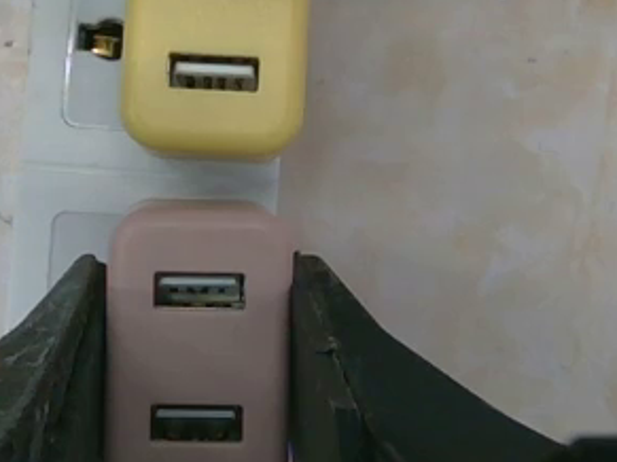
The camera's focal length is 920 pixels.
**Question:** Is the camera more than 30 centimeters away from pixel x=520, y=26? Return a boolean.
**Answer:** false

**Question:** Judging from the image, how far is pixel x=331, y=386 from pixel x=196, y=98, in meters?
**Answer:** Close to 0.047 meters.

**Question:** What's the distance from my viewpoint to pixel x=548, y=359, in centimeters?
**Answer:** That's 21.9 centimeters.

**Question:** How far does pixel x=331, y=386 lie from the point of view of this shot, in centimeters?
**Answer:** 9.6 centimeters.

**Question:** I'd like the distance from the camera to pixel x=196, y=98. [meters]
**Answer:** 0.124 meters from the camera.

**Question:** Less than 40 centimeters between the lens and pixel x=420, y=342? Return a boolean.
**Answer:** true

